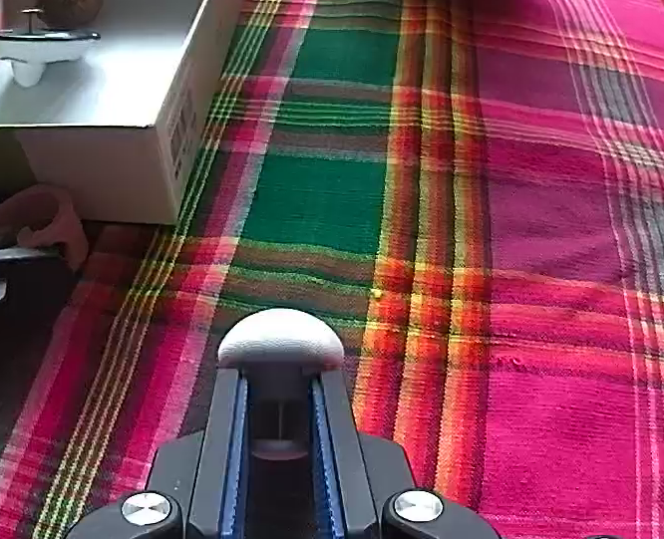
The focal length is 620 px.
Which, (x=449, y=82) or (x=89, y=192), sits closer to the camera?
(x=89, y=192)

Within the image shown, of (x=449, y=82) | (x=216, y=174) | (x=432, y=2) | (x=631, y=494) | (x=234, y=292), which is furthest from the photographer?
(x=432, y=2)

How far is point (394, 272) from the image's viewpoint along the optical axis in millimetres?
156

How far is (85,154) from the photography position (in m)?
0.142

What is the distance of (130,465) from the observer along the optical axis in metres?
0.123

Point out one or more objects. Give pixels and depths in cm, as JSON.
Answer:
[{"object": "white knob", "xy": [282, 342], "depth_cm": 11.9}, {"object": "plaid tablecloth", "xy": [576, 185], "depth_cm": 17.7}]

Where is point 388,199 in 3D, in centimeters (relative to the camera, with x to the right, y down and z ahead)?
(1.6, -1.9, 17.1)

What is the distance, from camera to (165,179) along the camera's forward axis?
148 millimetres

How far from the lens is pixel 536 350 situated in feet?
0.469

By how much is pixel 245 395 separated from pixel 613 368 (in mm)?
90

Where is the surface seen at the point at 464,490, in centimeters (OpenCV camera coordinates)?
(2.9, 4.7, 12.2)

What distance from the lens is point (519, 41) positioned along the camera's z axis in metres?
0.226

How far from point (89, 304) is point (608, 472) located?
132 mm

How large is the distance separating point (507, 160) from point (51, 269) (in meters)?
0.133

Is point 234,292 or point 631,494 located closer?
point 631,494

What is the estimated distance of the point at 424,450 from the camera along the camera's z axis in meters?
0.128

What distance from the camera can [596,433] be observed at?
13.0cm

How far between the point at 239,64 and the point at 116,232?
85 millimetres
